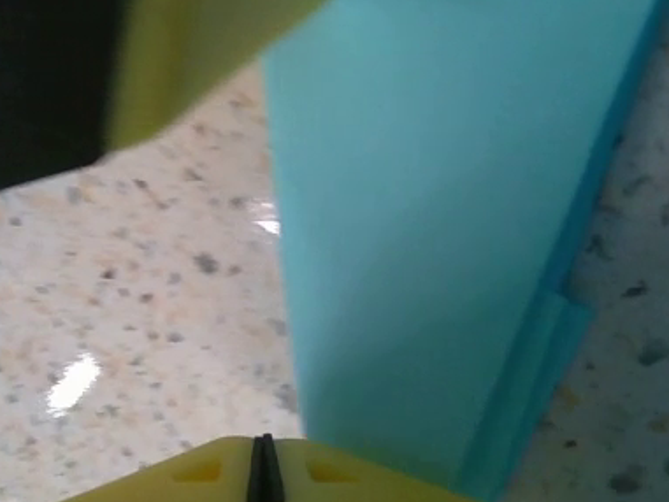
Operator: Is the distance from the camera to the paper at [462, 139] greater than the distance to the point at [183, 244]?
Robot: no
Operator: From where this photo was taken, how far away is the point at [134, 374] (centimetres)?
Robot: 12.2 centimetres
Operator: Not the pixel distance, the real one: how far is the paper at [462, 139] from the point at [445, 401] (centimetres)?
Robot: 3.3 centimetres
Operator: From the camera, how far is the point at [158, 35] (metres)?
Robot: 0.054 metres
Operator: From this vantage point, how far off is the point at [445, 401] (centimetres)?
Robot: 9.1 centimetres
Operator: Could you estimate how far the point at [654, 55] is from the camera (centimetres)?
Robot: 7.1 centimetres
